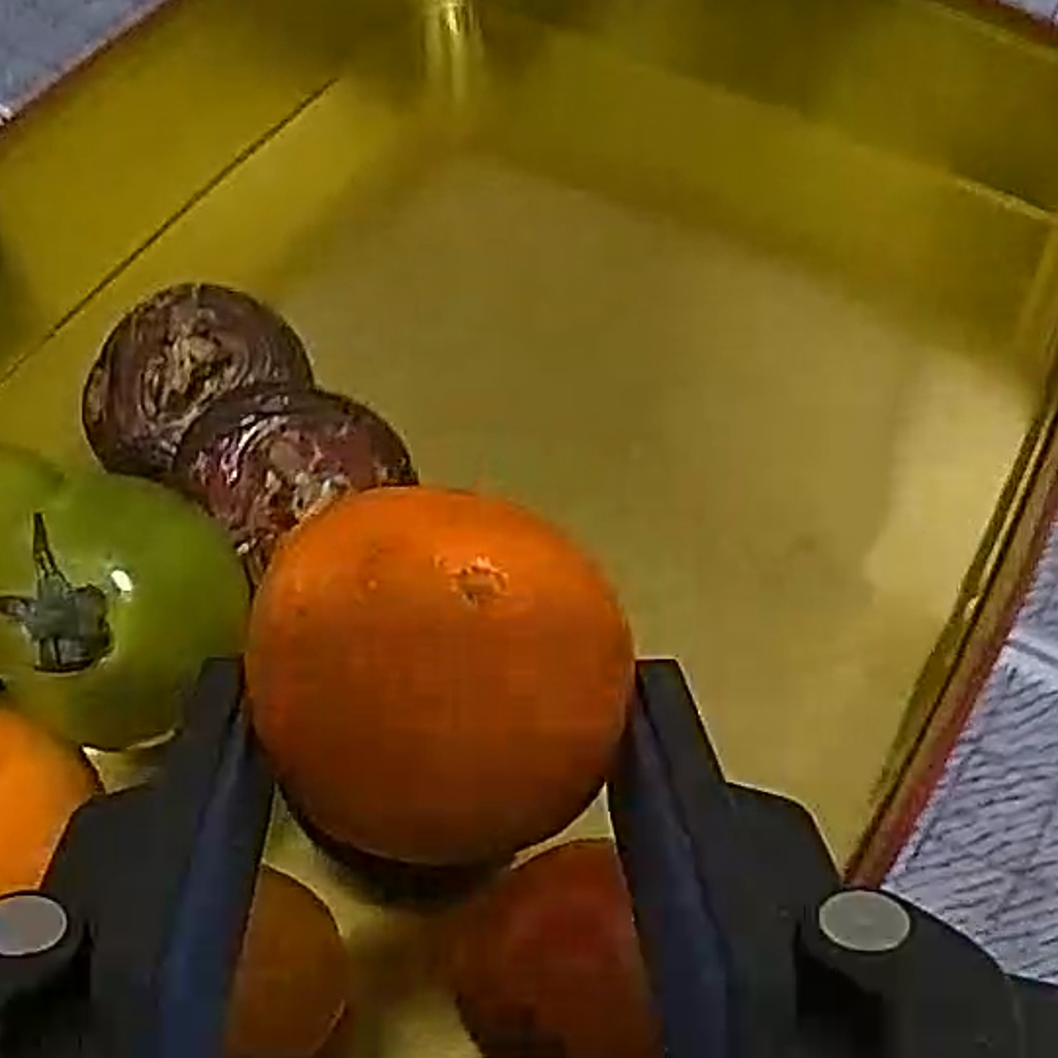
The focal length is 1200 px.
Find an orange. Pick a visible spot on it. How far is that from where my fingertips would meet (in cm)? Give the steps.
Where the fingertips would meet: pixel (443, 717), depth ~ 12.9 cm
Orange: pixel (439, 652), depth ~ 10.0 cm
Forward = object depth - fingertip depth = 10.0 - 12.9 = -2.9 cm
Right of the fingertips ~ -0.1 cm
Down from the fingertips ~ -1.4 cm
Total distance = sqrt(forward**2 + right**2 + down**2) = sqrt((-2.9)**2 + (-0.1)**2 + (-1.4)**2) = 3.2 cm
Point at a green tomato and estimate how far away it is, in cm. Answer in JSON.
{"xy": [90, 591], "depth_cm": 14.2}
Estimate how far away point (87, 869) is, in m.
0.083
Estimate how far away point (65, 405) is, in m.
0.223
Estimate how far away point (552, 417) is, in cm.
21.3
